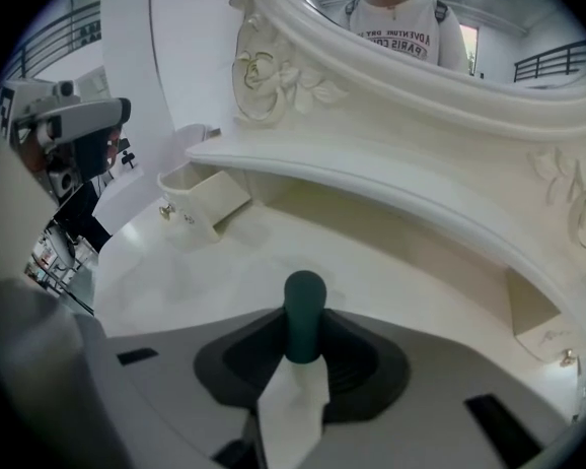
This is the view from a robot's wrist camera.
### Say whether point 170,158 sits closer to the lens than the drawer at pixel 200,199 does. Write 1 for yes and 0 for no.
0

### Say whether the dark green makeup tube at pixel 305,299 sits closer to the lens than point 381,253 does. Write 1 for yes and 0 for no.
1

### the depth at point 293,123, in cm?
21.0 cm

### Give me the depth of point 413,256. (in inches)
5.7 in

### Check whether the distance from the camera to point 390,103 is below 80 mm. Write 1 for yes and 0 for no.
0

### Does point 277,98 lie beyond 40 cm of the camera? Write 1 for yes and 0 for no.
0

